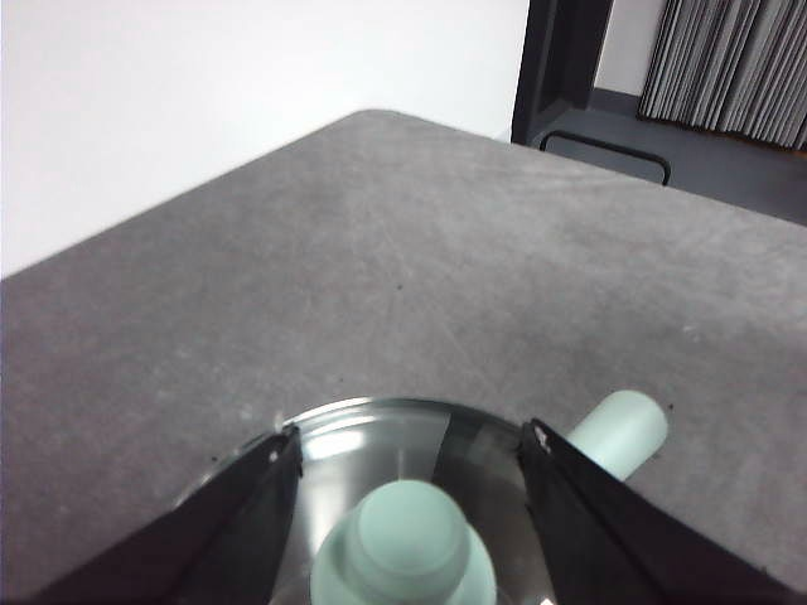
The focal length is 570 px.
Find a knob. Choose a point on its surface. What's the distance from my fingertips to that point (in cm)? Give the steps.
Where the fingertips would meet: pixel (417, 440), depth ≈ 12.3 cm
Knob: pixel (404, 548), depth ≈ 14.1 cm
Forward = object depth - fingertip depth = 14.1 - 12.3 = 1.8 cm
Right of the fingertips ≈ -0.3 cm
Down from the fingertips ≈ 3.1 cm
Distance = sqrt(forward^2 + right^2 + down^2) = sqrt(1.8^2 + (-0.3)^2 + 3.1^2) = 3.6 cm
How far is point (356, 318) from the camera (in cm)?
49.1
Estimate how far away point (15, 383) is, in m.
0.412
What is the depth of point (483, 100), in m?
1.247
